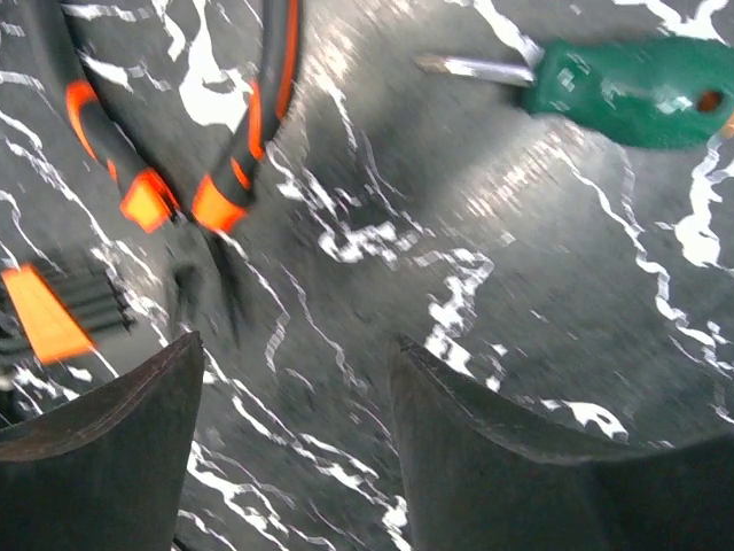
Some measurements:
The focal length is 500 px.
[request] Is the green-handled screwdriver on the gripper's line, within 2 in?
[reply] no
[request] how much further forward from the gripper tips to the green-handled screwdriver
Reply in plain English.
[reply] Around 2.1 in to go.
